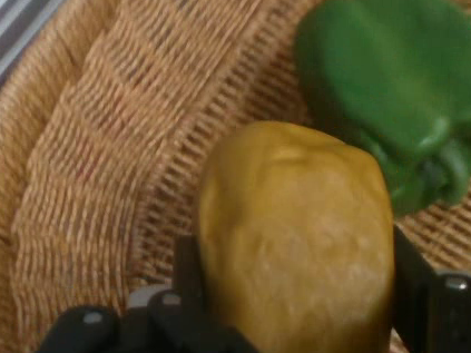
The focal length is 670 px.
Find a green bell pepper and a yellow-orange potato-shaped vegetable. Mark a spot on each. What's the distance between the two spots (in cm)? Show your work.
Green bell pepper: at (405, 89), depth ≈ 23.2 cm
Yellow-orange potato-shaped vegetable: at (295, 239), depth ≈ 15.0 cm
Offset across the image ≈ 6.7 cm
Depth offset = 23.2 − 15.0 = 8.2 cm
Total distance = √(offset across the image² + depth offset²) = √(6.7² + 8.2²) = 10.6 cm
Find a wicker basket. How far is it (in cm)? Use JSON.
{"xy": [88, 144], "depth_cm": 29.0}
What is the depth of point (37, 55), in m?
0.273
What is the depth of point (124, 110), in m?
0.299
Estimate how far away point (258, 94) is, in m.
0.303
